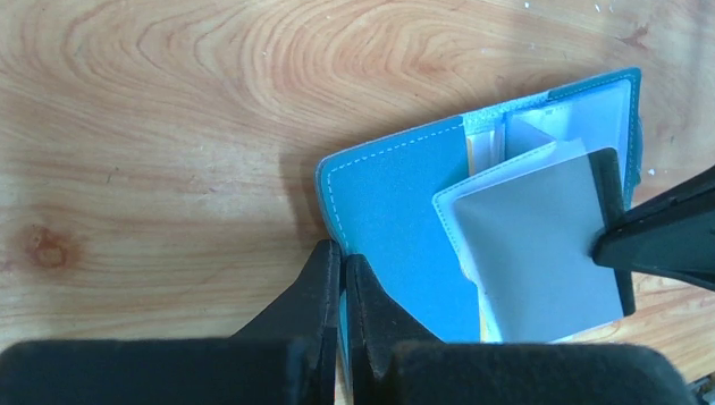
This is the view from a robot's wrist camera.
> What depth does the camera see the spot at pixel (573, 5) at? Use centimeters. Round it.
Around 21 cm.
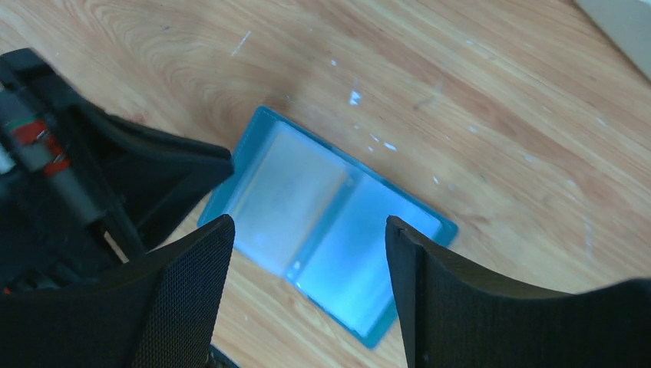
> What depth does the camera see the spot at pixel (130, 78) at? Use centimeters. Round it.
Around 26 cm.
